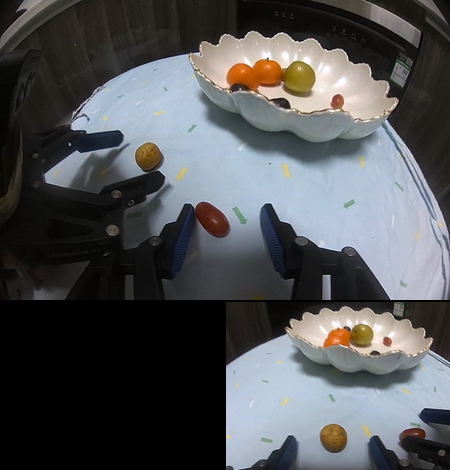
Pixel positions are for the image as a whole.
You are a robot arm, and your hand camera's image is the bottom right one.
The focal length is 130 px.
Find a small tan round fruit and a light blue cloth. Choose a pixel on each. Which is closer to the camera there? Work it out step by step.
Small tan round fruit: at (333, 437), depth ≈ 11.3 cm
Light blue cloth: at (284, 378), depth ≈ 19.9 cm
Depths: 11.3 < 19.9
Answer: small tan round fruit
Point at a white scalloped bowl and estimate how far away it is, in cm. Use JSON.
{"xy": [376, 363], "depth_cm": 13.9}
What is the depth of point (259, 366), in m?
0.23
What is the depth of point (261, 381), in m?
0.20
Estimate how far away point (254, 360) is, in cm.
24.8
